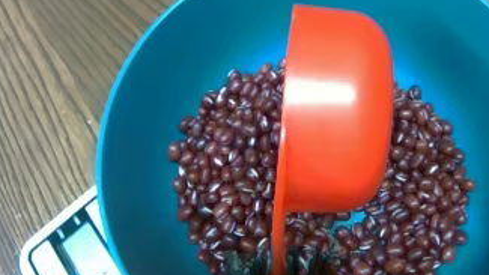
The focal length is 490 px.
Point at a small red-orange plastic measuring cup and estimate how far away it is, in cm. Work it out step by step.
Position in the image: (339, 71)
Edges: (280, 142), (387, 151)
Span in the image = √((387 − 280)² + (151 − 142)²) = 107 px
Actual span ≈ 2.6 cm
Depth = focal length × actual span / span in the image = 490 × 2.6 / 107 = 11.9 cm
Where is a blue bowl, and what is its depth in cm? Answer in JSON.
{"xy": [467, 56], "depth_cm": 20.5}
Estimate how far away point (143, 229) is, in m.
0.18
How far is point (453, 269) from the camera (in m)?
0.20
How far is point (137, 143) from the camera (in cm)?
19.7
